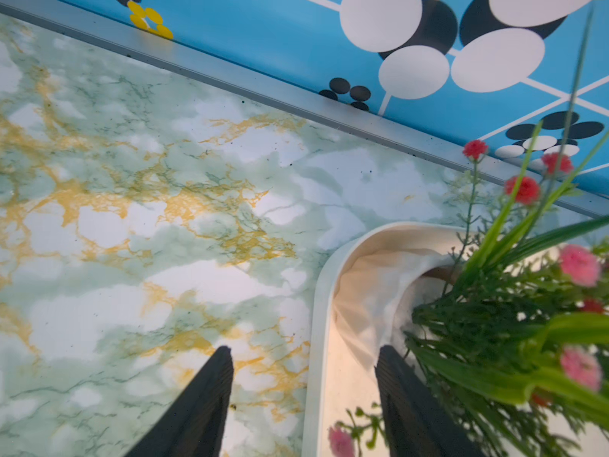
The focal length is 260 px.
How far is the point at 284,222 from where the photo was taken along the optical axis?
0.21m

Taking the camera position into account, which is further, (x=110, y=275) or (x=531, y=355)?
(x=110, y=275)

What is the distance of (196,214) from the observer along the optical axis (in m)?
0.20

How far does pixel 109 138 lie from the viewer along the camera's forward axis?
19.6 centimetres

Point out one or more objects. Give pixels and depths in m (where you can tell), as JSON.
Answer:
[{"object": "seated pink gypsophila", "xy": [496, 328], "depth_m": 0.110}, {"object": "storage box", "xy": [315, 336]}]

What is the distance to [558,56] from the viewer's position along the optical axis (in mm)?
169

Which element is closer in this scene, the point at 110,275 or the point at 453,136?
the point at 110,275

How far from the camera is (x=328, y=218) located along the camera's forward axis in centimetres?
22.1

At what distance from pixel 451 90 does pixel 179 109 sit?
23.0 centimetres

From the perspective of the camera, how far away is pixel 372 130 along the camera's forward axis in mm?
244

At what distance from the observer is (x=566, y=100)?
19.9 centimetres

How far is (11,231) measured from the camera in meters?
0.18

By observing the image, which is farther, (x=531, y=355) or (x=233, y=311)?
(x=233, y=311)

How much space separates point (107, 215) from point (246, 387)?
0.16m

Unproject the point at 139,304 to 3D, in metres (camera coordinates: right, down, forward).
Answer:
(-0.123, 0.052, 0.191)

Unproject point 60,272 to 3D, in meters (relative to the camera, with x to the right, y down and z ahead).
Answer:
(-0.177, 0.029, 0.183)

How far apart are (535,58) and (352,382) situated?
258 mm

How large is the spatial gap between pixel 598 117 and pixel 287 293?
0.937 feet
